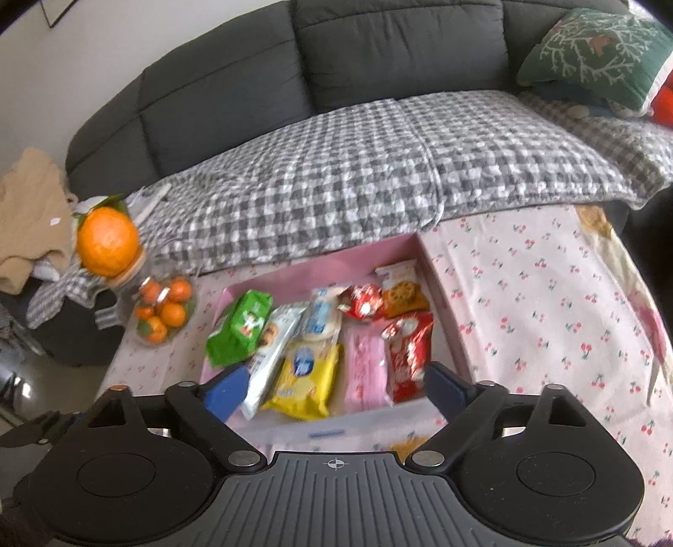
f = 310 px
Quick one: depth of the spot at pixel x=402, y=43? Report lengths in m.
About 0.591 m.
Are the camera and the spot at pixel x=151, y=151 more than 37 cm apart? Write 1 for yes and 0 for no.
1
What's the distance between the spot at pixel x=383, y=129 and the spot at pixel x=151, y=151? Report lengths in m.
About 0.801 m.
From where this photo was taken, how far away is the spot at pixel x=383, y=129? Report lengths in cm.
About 54.6 cm.
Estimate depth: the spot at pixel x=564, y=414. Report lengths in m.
About 0.067 m.
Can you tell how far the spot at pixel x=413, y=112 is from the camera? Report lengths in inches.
About 23.6 in.
